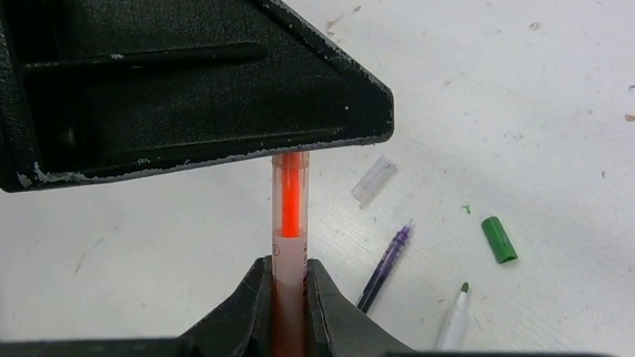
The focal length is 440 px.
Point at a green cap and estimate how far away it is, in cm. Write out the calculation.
Pixel: (495, 232)
Opposite edges: (487, 218), (508, 261)
Size in pixels = sqrt((508 - 487)^2 + (261 - 218)^2) = 48 px
Real size ≈ 3.1 cm
Depth = focal length * real size / size in pixels = 440 * 3.1 / 48 = 28.4 cm
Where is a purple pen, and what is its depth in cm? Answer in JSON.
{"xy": [399, 242], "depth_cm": 31.4}
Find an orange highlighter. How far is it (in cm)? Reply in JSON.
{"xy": [290, 167], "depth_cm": 11.5}
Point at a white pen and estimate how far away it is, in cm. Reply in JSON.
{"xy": [453, 328], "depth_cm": 27.7}
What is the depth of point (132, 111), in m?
0.094
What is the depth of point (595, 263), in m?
0.269
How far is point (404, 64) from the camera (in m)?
0.385
